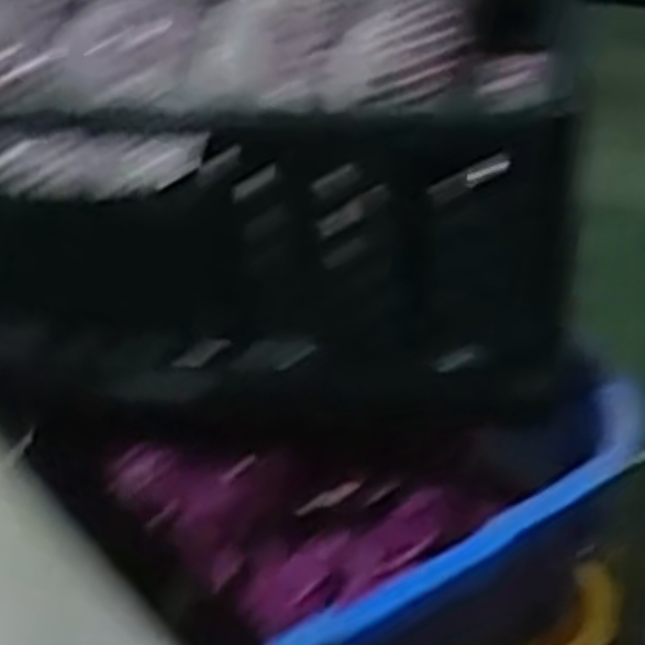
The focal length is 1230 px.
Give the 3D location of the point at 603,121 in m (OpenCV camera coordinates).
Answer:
(0.427, -0.306, 1.858)

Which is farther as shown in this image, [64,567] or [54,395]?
[54,395]

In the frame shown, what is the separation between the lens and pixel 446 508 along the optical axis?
1054 millimetres

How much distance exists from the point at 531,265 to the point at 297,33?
0.835 ft

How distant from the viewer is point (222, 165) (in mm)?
750

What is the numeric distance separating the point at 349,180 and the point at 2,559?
0.941ft

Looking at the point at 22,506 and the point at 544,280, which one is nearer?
the point at 22,506

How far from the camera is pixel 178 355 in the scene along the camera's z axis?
34.87 inches

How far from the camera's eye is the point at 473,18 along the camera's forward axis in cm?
92.9

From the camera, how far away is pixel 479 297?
83.2 cm

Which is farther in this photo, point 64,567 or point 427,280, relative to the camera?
point 427,280

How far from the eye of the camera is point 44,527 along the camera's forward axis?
2.031 feet

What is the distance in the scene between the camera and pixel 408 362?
33.25 inches

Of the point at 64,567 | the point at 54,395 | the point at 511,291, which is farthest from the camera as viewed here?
the point at 54,395

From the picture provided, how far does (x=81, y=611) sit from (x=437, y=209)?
1.110ft

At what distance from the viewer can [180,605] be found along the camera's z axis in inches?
38.68

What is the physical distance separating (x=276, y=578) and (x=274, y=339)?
8.73 inches

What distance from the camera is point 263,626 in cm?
97.7

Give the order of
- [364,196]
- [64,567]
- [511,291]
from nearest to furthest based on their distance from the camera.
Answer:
[64,567]
[364,196]
[511,291]

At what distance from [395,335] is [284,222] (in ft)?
0.396

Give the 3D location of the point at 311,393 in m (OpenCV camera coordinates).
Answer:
(-0.008, 0.051, 0.900)

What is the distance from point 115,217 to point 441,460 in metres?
0.363

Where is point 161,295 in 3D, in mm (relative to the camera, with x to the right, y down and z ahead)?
(-110, -19, 842)
